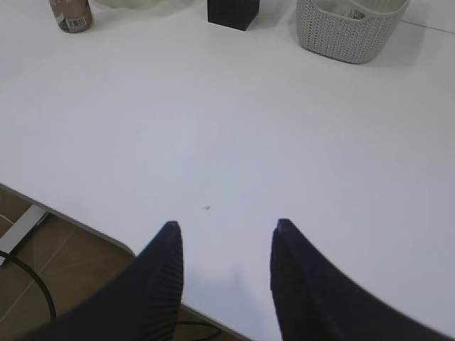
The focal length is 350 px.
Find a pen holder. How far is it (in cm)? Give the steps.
Pixel: (231, 13)
Edges: (207, 15), (256, 15)
Size in pixels = 256 - 207 = 49 px
Actual size ~ 8.4 cm
Distance = focal length * actual size / size in pixels = 350 * 8.4 / 49 = 60.0 cm
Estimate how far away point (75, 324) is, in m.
0.064
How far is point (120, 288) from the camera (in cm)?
7.8
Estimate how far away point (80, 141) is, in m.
0.431
